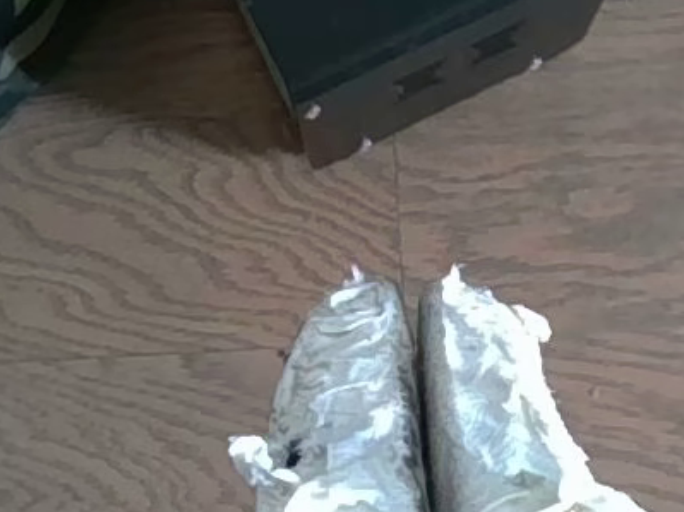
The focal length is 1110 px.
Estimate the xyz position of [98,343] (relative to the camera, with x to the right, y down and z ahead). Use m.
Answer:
(-0.139, 0.050, 0.619)

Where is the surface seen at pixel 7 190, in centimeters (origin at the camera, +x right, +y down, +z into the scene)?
(-19.4, -3.6, 63.8)

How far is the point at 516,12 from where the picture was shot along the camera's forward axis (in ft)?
1.708

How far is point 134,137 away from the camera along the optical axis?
640 millimetres

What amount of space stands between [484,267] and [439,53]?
14.0cm

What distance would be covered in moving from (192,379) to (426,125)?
0.635 ft

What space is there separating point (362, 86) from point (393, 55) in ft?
0.070

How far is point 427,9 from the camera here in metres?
0.496

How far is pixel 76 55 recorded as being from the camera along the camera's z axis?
0.650 meters

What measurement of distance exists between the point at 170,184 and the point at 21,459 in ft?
0.583

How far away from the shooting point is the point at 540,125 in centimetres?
63.1

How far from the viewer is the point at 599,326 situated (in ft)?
1.996

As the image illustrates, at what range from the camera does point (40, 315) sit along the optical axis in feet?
2.046

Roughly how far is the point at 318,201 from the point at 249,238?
4.4 centimetres

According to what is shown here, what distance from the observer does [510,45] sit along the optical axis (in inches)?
22.33

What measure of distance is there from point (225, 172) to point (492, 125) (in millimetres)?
152

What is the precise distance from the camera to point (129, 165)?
2.091 feet

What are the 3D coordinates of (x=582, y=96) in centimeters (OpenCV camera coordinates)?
(13.2, -8.7, 63.3)
